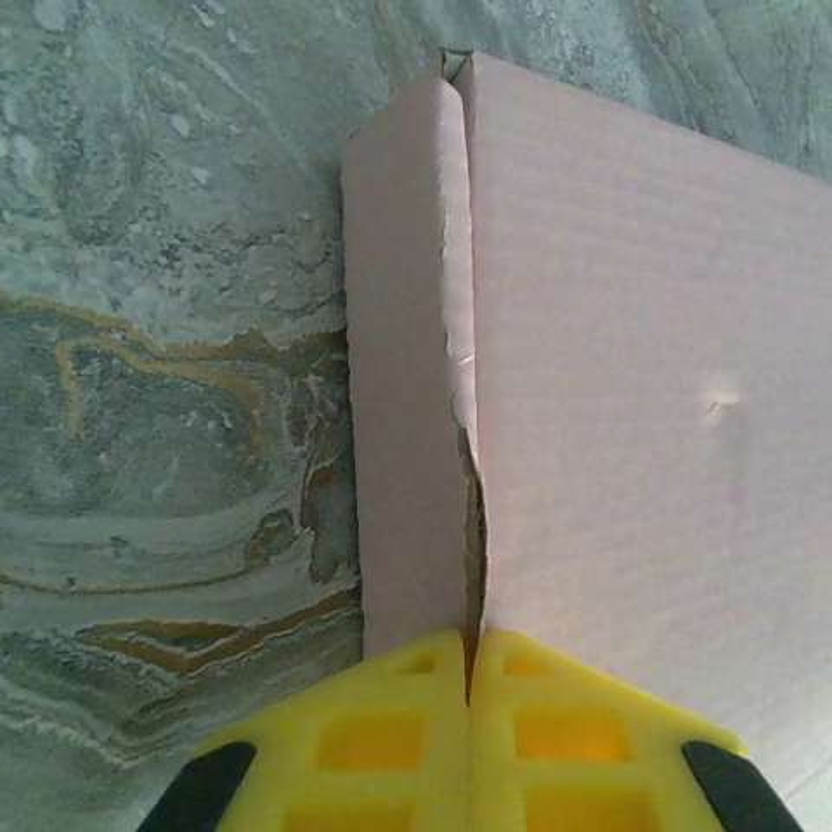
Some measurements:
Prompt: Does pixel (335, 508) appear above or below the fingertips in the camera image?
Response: In the camera image, pixel (335, 508) is above the fingertips.

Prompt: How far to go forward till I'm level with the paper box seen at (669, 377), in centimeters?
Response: Still 3.6 centimeters.

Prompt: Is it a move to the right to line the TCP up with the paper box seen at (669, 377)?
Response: yes

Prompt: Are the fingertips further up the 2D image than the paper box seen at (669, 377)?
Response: No.

